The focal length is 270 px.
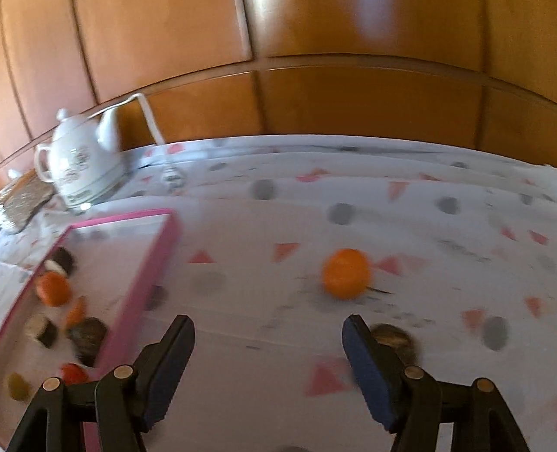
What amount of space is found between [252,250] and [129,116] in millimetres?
426

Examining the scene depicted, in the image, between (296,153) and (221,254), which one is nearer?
(221,254)

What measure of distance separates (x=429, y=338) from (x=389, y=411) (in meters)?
0.134

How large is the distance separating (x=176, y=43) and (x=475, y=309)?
0.541 metres

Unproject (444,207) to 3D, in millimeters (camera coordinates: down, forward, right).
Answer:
(-25, 271, 195)

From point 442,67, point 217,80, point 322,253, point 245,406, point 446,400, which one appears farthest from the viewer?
point 217,80

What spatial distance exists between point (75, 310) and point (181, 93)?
0.392m

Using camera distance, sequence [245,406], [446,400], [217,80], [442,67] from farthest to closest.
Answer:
[217,80], [442,67], [245,406], [446,400]

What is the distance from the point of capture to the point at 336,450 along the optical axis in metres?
0.110

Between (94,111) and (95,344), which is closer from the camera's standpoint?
(95,344)

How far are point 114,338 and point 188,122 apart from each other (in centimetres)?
40.8

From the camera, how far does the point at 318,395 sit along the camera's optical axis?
14.1 centimetres

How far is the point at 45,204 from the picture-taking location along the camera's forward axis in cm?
47.6

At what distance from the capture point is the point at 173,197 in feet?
1.052

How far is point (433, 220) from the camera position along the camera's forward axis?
26.1cm

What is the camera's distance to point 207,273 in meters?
0.234

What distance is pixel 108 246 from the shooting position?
0.918 ft

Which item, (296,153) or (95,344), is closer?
(95,344)

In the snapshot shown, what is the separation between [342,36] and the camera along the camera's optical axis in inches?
12.39

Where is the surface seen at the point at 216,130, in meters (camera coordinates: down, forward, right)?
(-0.173, 0.453, -0.109)

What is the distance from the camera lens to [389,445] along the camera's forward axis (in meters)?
0.107

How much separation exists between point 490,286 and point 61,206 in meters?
0.705

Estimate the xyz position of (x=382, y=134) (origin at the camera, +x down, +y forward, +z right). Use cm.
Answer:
(-15.1, 39.8, 17.0)
